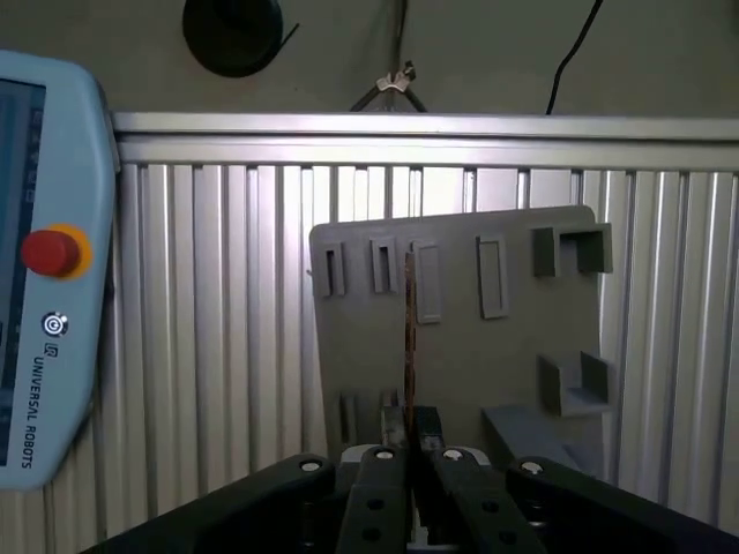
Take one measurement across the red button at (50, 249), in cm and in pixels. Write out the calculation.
Real size ≈ 2.8 cm
Edge pixels: (50, 231), (50, 276)
Size in pixels = 276 − 231 = 45 px
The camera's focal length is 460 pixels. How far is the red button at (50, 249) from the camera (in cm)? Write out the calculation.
Depth = focal length × real size / size in pixels = 460 × 2.8 / 45 = 28.6 cm
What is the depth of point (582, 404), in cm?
30.8
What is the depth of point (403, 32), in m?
1.10
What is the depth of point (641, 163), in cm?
33.2
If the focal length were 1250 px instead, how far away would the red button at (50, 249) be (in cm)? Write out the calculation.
Depth = focal length × real size / size in pixels = 1250 × 2.8 / 45 = 77.8 cm
